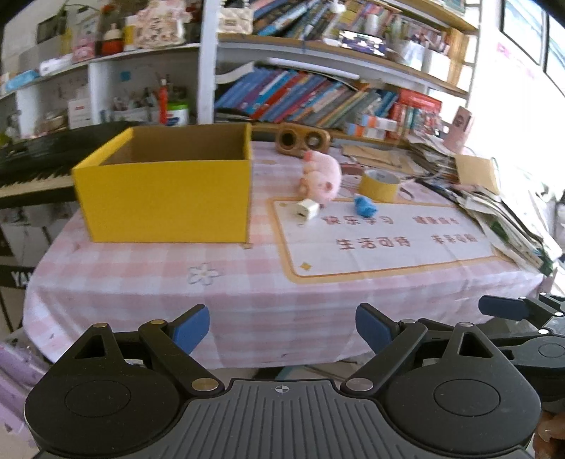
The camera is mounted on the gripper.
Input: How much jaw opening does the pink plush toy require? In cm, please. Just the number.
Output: 6.7
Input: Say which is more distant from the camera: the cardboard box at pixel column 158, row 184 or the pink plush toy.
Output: pink plush toy
